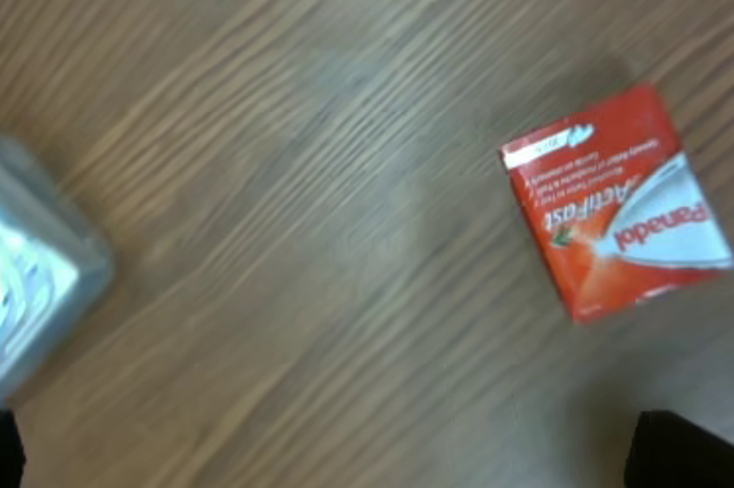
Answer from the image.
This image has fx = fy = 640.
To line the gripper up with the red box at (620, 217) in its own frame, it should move 13.2 centimeters right and 4.7 centimeters down.
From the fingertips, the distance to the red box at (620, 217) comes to 22.9 centimeters.
